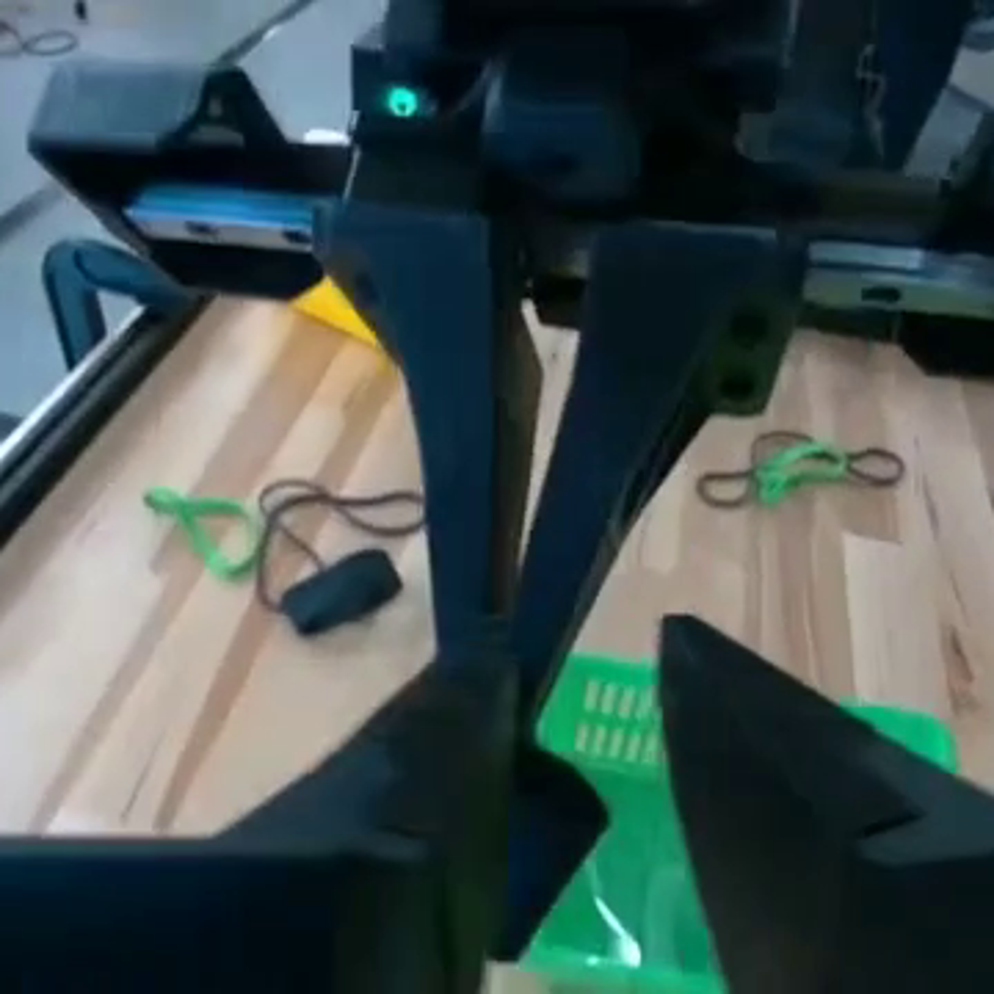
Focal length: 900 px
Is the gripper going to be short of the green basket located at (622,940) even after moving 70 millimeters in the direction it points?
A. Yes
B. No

A

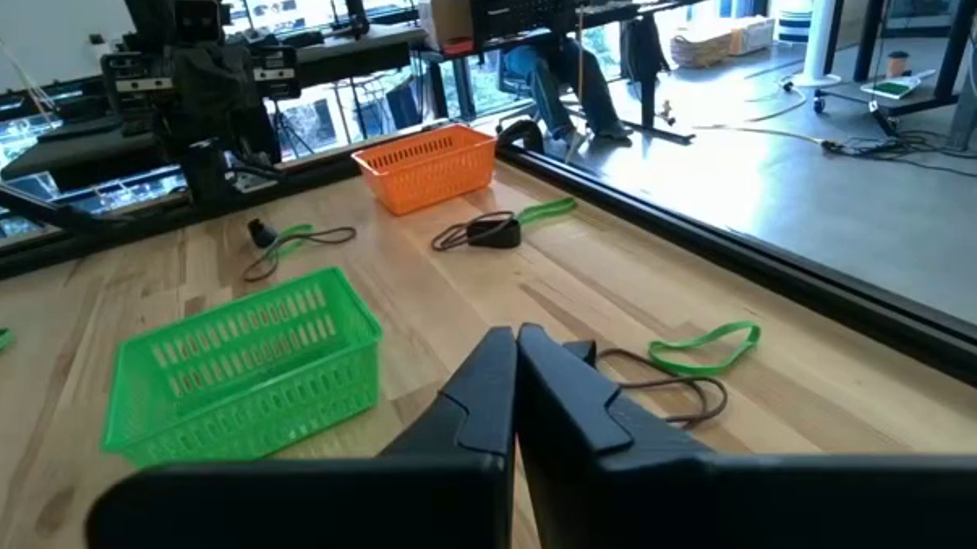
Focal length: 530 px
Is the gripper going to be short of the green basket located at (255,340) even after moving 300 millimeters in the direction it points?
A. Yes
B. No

B

